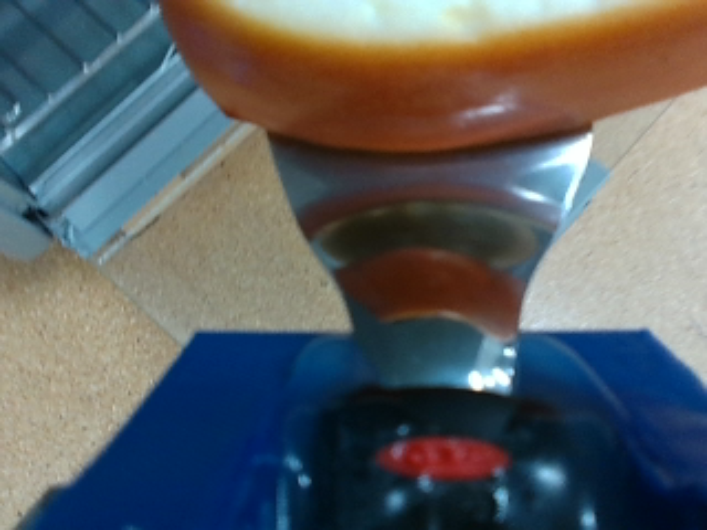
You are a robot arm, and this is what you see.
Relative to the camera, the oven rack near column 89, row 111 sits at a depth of 313 mm.
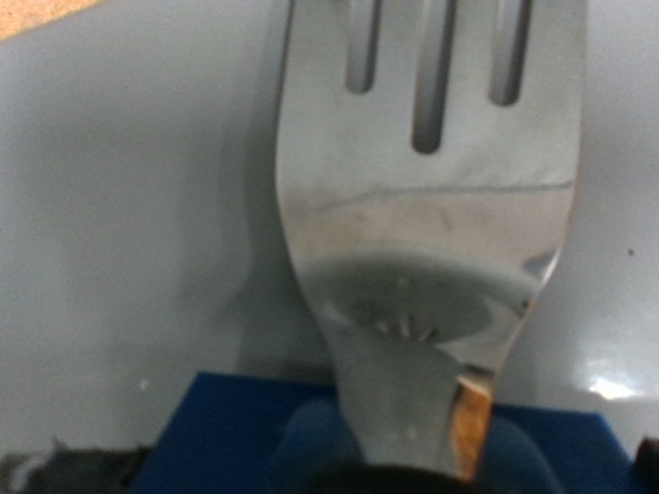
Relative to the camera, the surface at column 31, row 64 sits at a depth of 97 mm.
